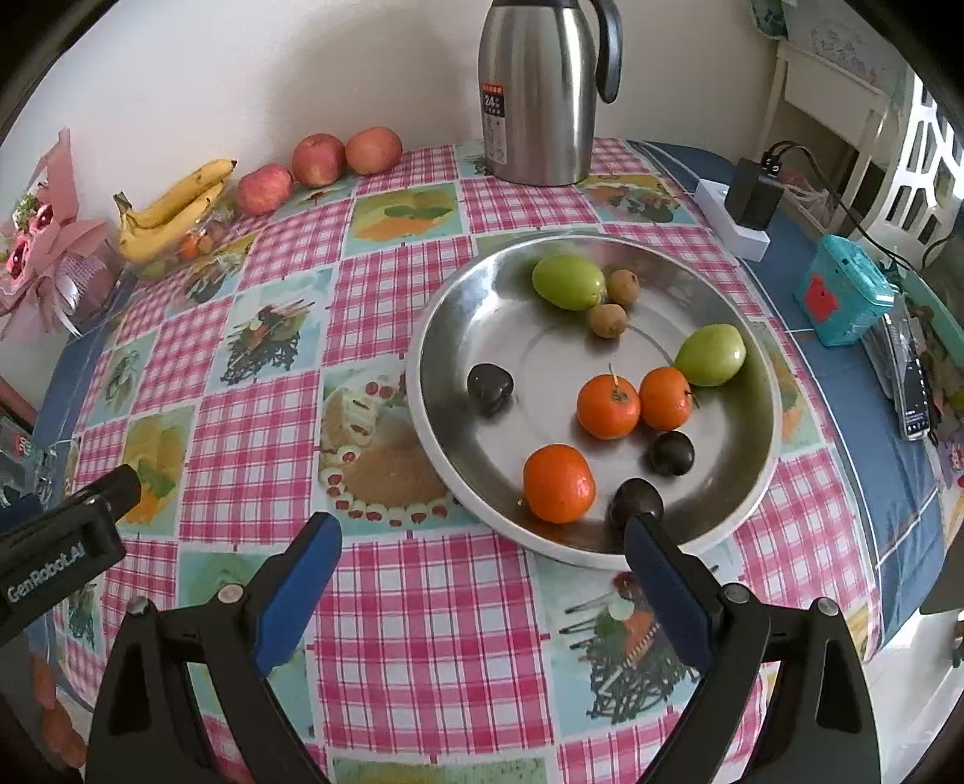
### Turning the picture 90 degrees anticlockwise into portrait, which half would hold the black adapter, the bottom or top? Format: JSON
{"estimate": "top"}

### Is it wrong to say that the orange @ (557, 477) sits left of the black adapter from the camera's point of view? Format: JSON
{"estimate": "no"}

